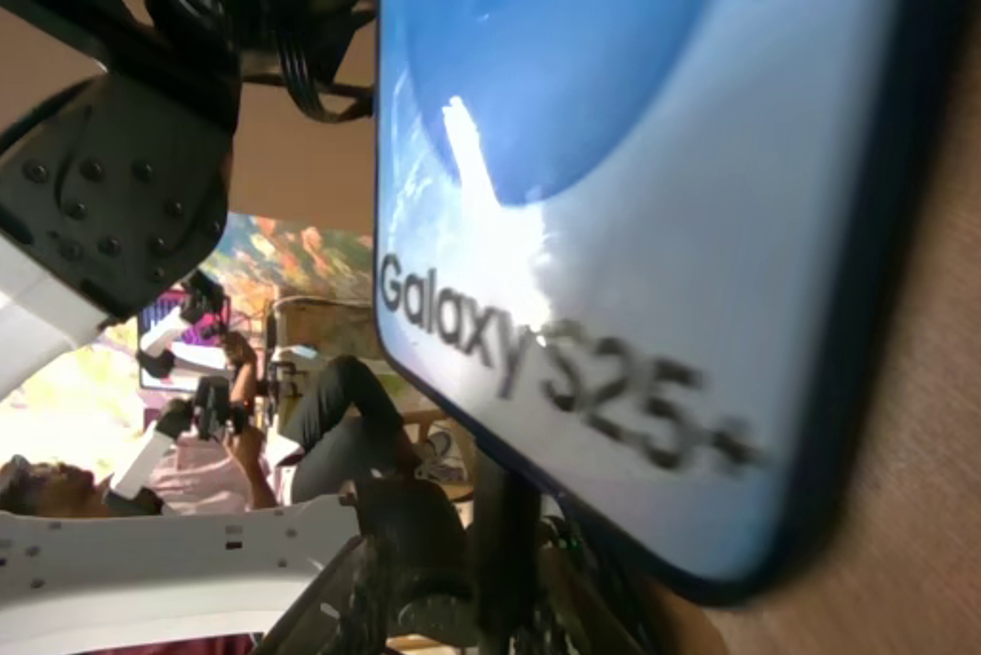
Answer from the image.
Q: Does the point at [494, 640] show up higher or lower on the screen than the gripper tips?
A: Lower.
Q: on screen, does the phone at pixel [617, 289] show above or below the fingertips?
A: Above.
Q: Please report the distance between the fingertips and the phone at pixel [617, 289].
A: 2.4 in.
